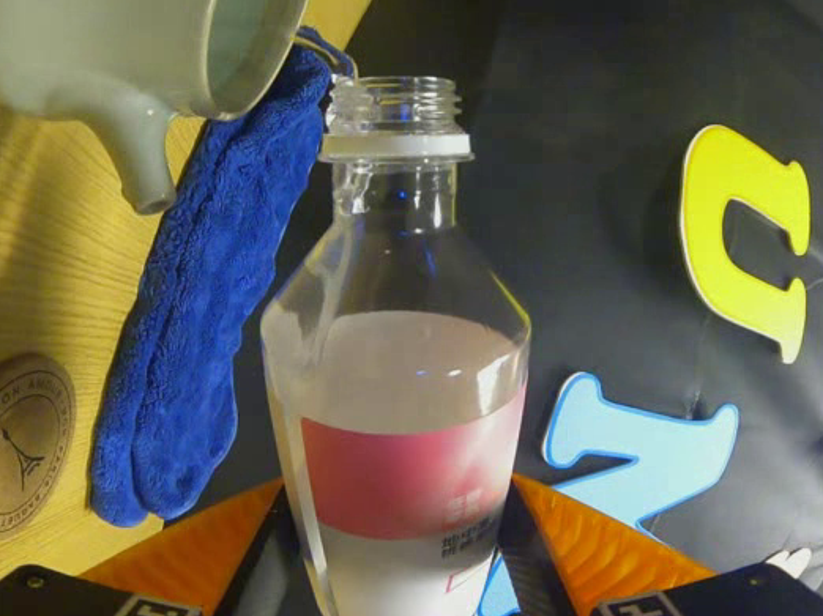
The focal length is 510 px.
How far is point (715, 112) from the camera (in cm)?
60.2
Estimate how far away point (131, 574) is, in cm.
7.8
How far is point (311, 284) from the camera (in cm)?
9.9
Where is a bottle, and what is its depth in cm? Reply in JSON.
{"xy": [394, 328], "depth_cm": 9.1}
